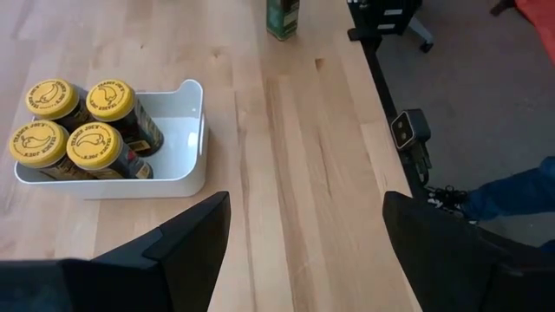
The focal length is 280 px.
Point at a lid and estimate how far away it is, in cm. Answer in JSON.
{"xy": [95, 139], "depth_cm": 28.2}
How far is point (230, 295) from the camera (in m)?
0.328
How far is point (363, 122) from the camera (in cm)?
43.5
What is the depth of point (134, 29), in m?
0.500
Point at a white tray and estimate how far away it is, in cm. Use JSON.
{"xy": [174, 108], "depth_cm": 40.4}
